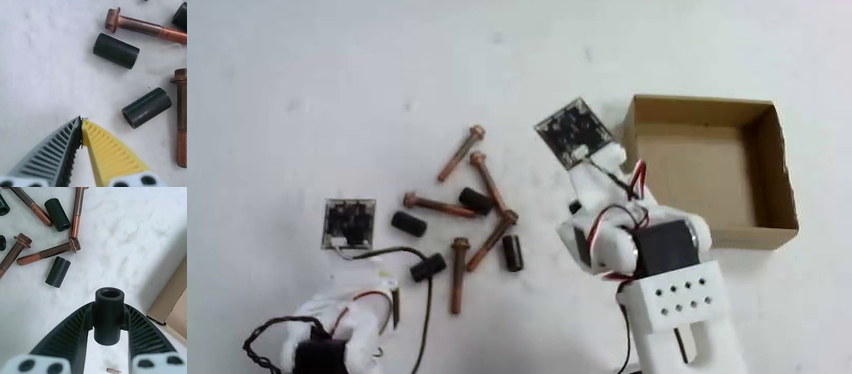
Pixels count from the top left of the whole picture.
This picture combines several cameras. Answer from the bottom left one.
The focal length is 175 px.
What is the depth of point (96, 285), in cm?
21.9
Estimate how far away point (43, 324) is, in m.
0.211
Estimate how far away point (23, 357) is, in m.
0.076
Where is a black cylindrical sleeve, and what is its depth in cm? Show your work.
Location: (109, 321)
Edge pixels: (108, 287), (108, 345)
Size in pixels = 345 − 287 = 58 px
Actual size ≈ 4.1 cm
Distance = focal length × actual size ÷ size in pixels = 175 × 4.1 ÷ 58 = 12.4 cm
